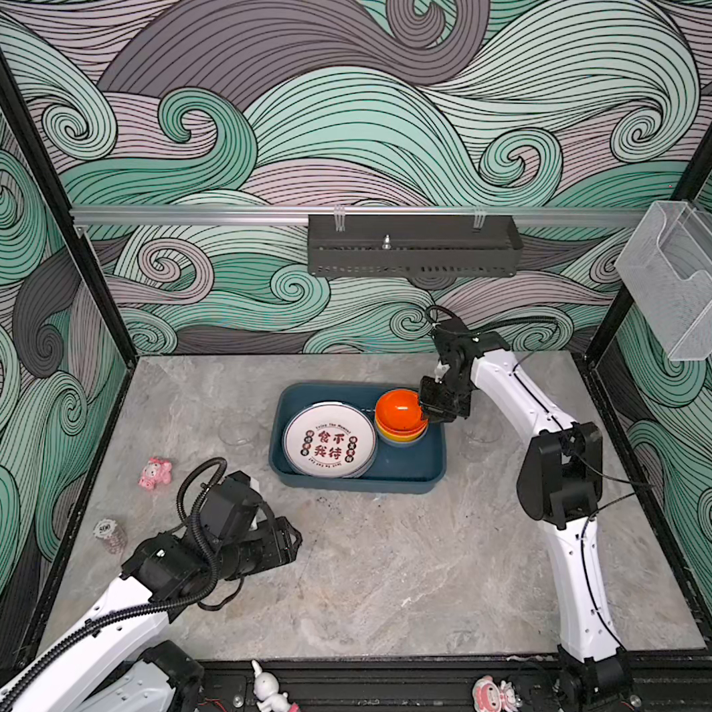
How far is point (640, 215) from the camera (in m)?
0.946
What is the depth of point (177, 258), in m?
1.086
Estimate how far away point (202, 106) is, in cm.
84.5
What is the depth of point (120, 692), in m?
0.584
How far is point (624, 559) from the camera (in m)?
0.905
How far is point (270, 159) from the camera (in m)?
0.918
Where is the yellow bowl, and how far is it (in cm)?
(394, 439), 102.4 cm
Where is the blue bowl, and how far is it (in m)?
(387, 441), 1.027 m
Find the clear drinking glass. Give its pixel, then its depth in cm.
(239, 437), 104.6 cm
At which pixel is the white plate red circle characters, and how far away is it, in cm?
(332, 439), 104.4 cm
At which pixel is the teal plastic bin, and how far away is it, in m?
(324, 434), 1.055 m
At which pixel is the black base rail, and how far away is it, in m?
(324, 698), 0.760 m
